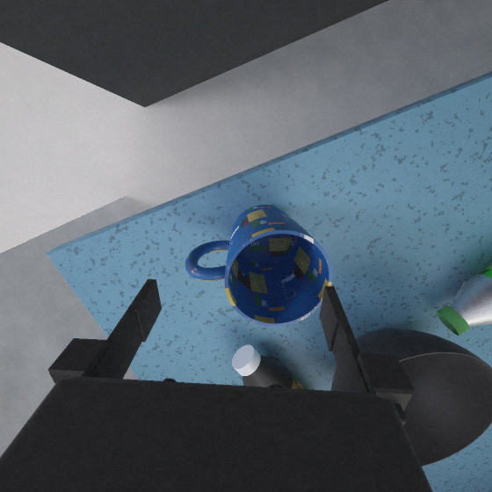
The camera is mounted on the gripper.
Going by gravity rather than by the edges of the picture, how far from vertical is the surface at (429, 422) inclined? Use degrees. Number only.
21

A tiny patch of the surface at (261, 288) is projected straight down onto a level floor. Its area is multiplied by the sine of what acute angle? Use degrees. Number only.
3

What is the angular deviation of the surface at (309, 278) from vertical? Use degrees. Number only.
2

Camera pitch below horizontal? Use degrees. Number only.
69

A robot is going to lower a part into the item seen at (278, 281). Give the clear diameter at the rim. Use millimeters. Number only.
69

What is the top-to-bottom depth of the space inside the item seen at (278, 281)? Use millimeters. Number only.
95

